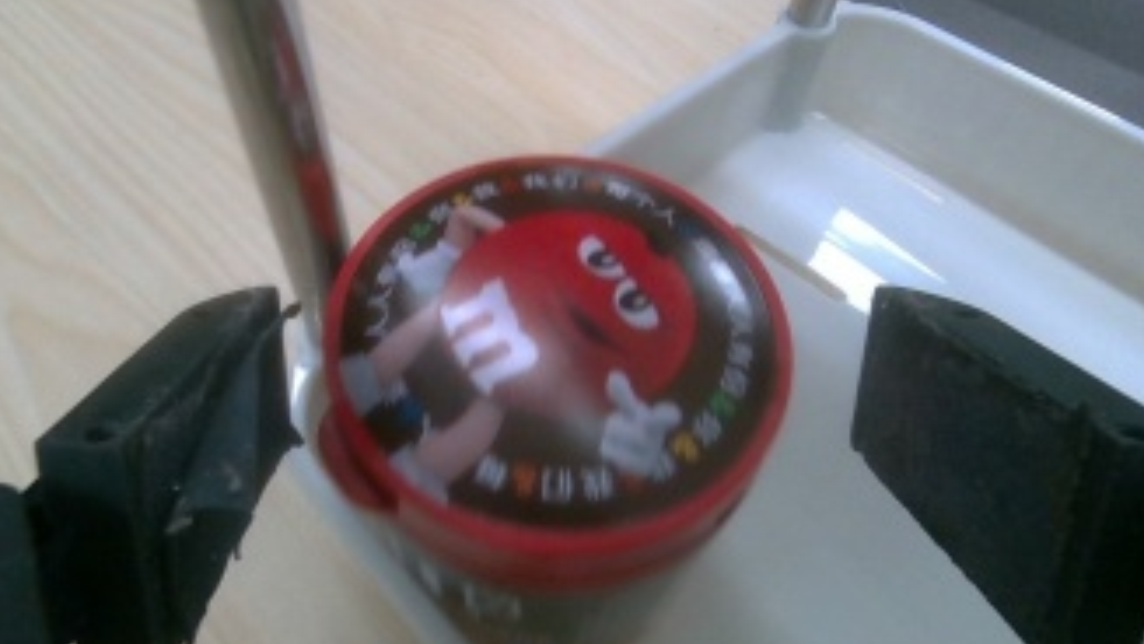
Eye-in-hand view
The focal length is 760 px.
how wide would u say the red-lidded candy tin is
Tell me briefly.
6.5 cm
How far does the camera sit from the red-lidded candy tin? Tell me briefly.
10.3 cm.
